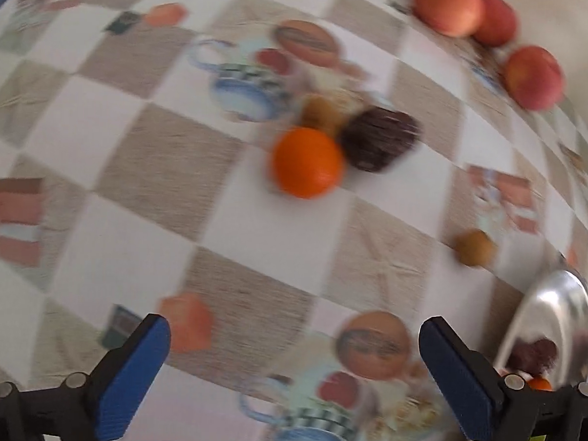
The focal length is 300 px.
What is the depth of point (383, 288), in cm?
16.0
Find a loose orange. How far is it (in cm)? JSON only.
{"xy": [307, 161], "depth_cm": 13.3}
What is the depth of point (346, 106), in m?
0.175
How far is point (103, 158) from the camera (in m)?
0.134
